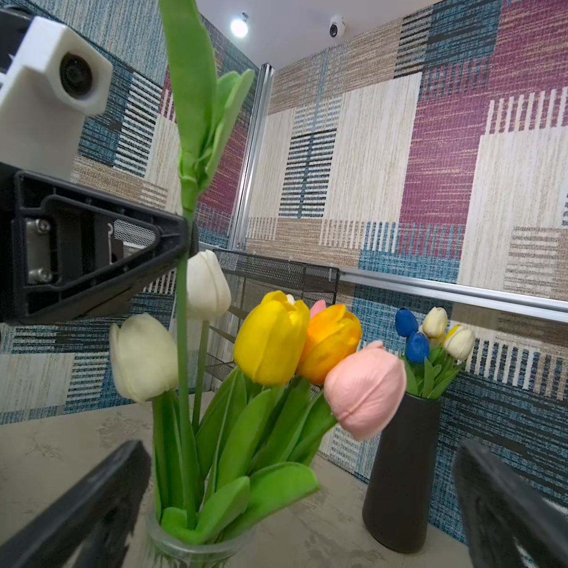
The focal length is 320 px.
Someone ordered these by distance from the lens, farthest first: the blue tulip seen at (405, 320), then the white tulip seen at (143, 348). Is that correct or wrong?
correct
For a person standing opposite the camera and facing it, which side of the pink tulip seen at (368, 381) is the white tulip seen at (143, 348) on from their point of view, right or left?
right
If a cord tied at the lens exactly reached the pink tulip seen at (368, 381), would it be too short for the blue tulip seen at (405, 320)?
yes
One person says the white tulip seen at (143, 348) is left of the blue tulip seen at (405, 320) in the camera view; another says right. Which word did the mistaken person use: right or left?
right
